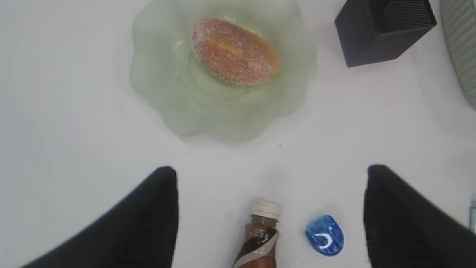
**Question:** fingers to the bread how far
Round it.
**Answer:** 14 in.

